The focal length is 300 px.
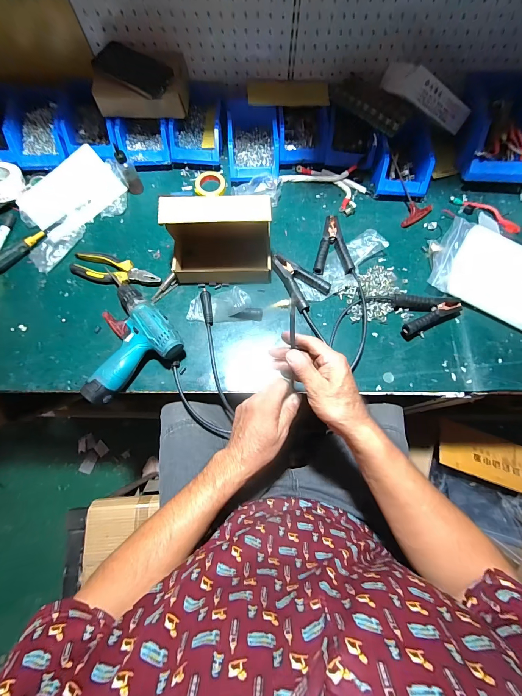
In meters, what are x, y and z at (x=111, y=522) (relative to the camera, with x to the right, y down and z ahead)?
(-0.323, 0.378, 0.639)

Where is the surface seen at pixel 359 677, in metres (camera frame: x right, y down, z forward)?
(0.061, 0.203, 0.182)

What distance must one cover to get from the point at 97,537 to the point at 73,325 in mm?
444

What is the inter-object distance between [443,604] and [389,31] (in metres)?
0.953

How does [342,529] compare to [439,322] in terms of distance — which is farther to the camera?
[439,322]

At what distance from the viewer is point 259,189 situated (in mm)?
680

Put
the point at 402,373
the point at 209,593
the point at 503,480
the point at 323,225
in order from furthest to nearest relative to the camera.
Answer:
1. the point at 503,480
2. the point at 323,225
3. the point at 402,373
4. the point at 209,593

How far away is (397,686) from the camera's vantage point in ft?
0.590

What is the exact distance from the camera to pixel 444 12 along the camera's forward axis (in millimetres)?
582

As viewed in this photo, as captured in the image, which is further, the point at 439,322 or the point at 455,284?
the point at 455,284

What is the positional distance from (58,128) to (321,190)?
2.016 ft

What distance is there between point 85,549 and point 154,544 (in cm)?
38.1

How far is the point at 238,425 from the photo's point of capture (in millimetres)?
432

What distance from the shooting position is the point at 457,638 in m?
0.218

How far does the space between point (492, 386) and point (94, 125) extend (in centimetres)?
106.0

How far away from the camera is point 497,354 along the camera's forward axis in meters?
0.591

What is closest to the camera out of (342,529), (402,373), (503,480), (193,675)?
(193,675)

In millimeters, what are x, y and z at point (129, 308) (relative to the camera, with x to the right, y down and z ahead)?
(-254, -76, 571)

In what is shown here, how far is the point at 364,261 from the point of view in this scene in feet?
2.148

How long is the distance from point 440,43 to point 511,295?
0.560 m

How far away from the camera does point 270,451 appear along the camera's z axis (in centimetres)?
41.0

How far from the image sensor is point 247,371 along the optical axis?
594 millimetres
